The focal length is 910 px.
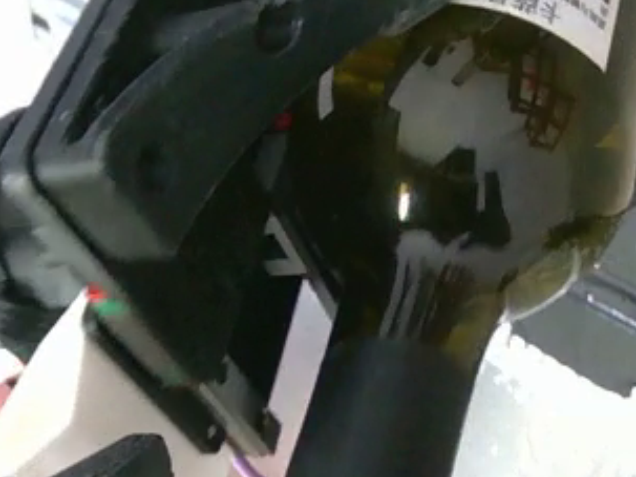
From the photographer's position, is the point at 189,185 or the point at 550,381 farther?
the point at 550,381

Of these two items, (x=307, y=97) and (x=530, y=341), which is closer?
(x=307, y=97)

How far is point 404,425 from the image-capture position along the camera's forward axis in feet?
0.50

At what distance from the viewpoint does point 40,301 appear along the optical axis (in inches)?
8.23

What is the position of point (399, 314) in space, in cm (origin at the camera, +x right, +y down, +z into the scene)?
(1.5, 1.4, 16.3)

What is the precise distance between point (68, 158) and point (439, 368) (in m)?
0.07

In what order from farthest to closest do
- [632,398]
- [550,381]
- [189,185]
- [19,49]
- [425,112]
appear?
[19,49]
[550,381]
[632,398]
[425,112]
[189,185]

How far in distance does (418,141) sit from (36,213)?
68 millimetres

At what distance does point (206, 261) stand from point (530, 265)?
0.06 metres

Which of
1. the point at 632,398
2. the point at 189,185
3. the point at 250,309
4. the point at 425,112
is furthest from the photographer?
the point at 632,398

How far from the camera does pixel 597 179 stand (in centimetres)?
17.0

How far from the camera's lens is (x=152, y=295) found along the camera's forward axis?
16.0 cm

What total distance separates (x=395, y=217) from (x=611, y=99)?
0.154ft

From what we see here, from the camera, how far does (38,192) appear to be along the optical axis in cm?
14.3

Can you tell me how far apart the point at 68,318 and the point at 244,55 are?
0.197 ft

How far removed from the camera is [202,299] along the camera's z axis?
0.565 ft

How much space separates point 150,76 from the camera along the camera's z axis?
0.470ft

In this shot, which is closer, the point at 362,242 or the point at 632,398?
the point at 362,242

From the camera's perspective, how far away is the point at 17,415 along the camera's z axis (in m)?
0.17

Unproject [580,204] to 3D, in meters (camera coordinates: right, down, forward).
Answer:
(0.050, -0.006, 0.170)

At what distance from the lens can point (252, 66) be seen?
0.15 m

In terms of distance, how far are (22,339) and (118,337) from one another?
0.06 m

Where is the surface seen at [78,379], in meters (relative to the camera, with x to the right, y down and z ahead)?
(-0.042, 0.025, 0.164)
